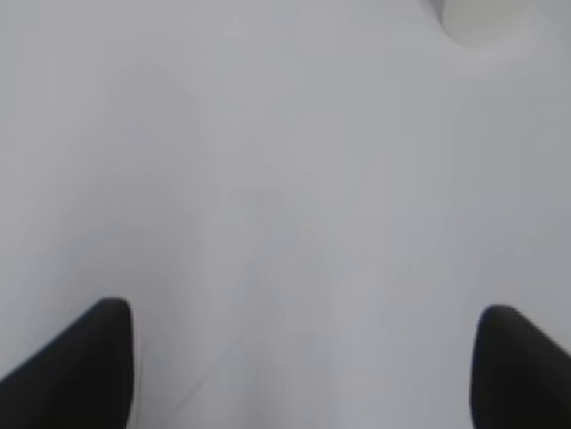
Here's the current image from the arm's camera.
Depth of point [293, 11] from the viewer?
Approximately 47.5 centimeters.
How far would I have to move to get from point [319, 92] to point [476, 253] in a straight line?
Approximately 14.7 centimeters.
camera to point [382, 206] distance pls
Approximately 39.9 centimeters.
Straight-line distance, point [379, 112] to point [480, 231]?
Approximately 10.3 centimeters.
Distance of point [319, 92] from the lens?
Approximately 43.9 centimeters.
